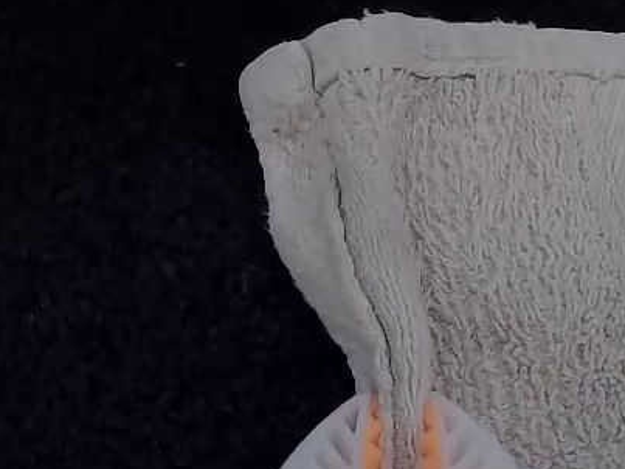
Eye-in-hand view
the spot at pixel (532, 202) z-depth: 13.2 cm.
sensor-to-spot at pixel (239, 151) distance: 13.2 cm.
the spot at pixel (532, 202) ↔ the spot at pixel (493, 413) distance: 3.4 cm.
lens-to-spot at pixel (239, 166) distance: 13.1 cm.
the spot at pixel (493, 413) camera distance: 12.0 cm.
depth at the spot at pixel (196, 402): 11.5 cm.
